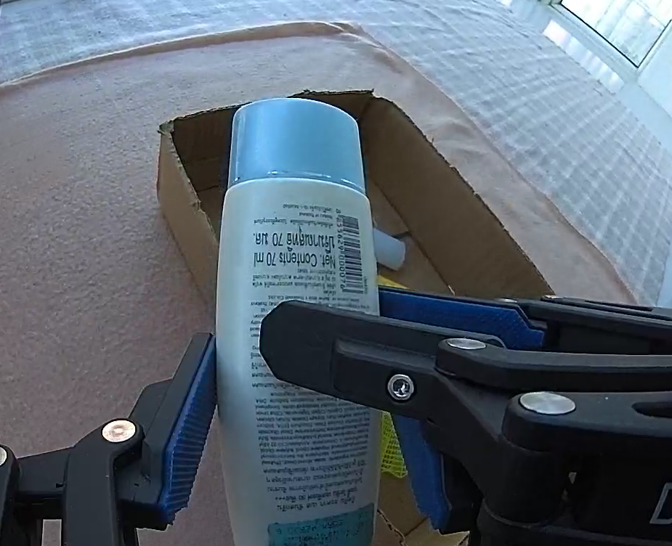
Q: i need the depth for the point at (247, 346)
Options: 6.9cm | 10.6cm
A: 10.6cm
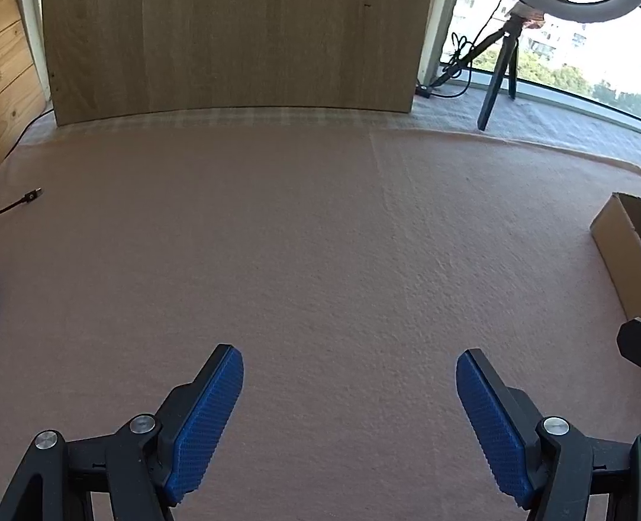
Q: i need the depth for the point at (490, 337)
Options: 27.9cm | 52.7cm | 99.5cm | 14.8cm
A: 27.9cm
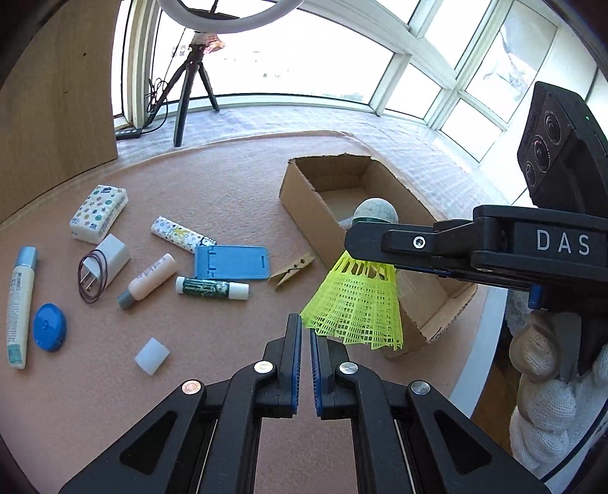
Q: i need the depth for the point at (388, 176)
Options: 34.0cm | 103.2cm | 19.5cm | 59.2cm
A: 34.0cm
